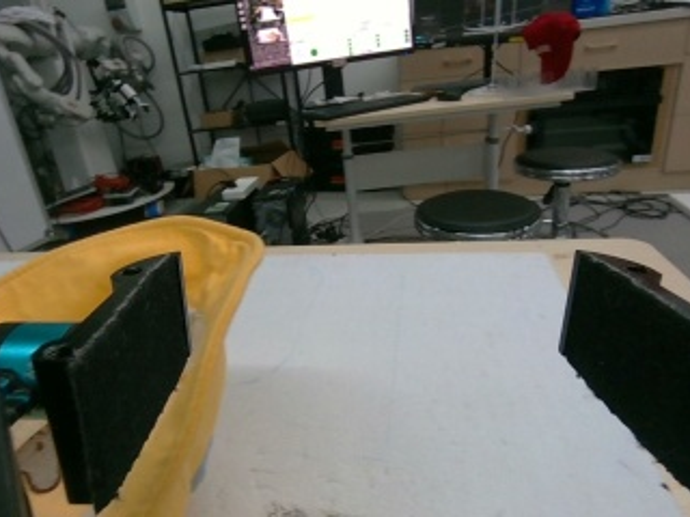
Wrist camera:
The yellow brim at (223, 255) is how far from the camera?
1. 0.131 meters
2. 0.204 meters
2.
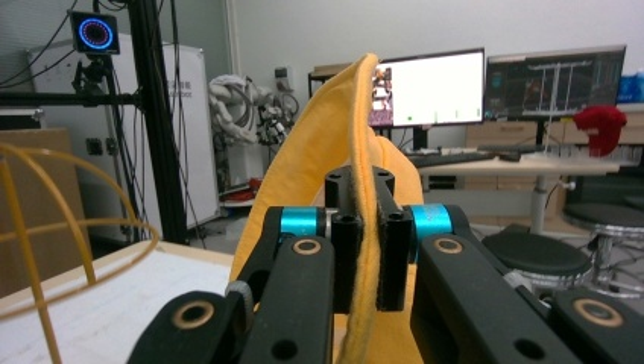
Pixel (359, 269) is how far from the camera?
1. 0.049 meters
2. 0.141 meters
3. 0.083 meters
3.
